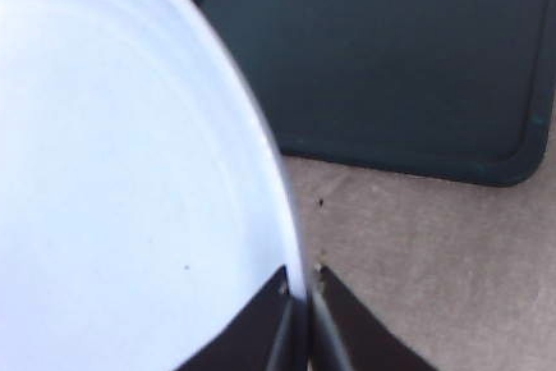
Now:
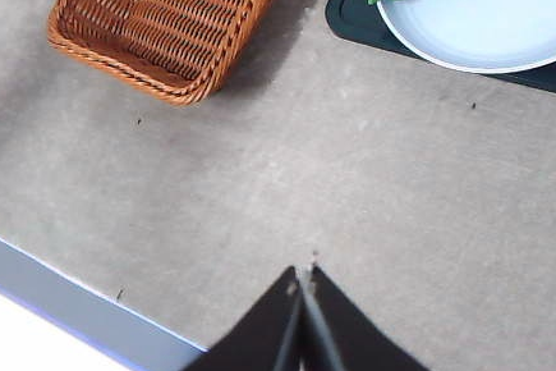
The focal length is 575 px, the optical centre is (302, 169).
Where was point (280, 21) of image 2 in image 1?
hidden
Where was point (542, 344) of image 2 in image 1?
out of view
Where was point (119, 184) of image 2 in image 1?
out of view
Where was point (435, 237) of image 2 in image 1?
out of view
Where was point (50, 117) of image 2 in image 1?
out of view
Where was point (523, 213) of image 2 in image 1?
hidden
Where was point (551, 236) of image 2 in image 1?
hidden
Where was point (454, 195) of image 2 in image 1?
hidden
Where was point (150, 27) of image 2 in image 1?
out of view
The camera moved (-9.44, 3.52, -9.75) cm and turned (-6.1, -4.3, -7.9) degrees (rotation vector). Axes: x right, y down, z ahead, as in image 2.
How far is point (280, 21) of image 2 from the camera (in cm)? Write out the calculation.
Match in image 1: hidden, so can't triangulate
Depth ~ 51.9 cm
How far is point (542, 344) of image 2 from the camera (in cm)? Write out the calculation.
Match in image 1: out of view, so can't triangulate
Depth ~ 38.0 cm
